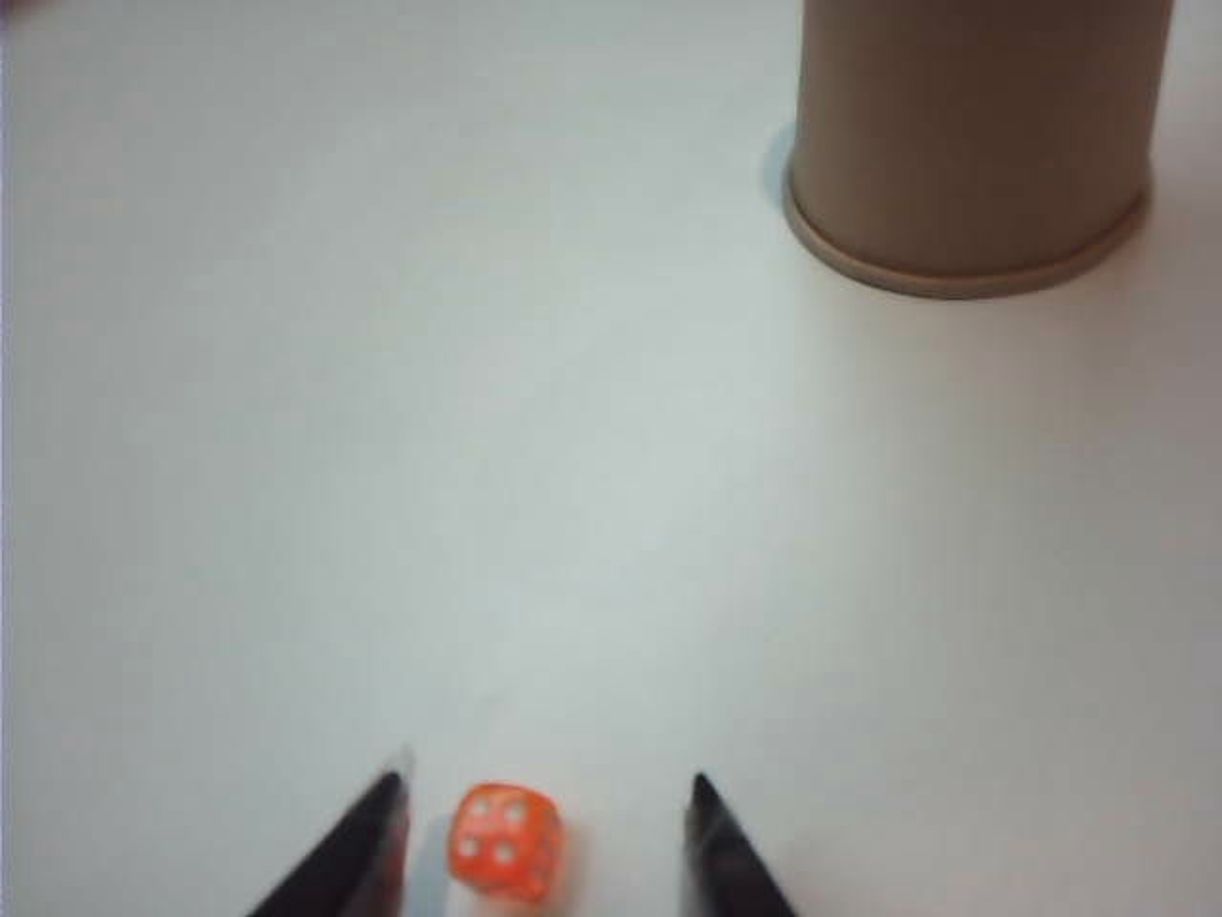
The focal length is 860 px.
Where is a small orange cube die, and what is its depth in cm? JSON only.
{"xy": [506, 835], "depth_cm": 10.9}
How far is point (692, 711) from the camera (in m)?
0.126
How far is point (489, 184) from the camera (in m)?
0.216
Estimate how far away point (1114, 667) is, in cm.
11.8
